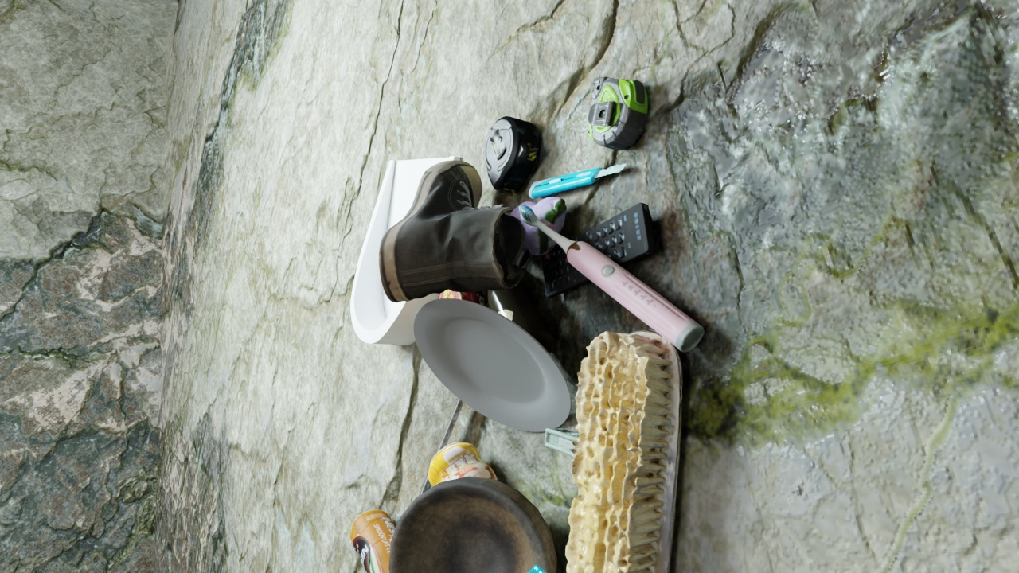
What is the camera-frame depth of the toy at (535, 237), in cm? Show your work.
Opposite edges: (539, 199), (539, 256)
Actual span across the line of sight ≈ 5.9 cm
Span in pixels = 256 - 199 = 57 px
Focal length ≈ 730 px
Distance = focal length * actual span / span in pixels = 730 * 5.9 / 57 = 75.6 cm
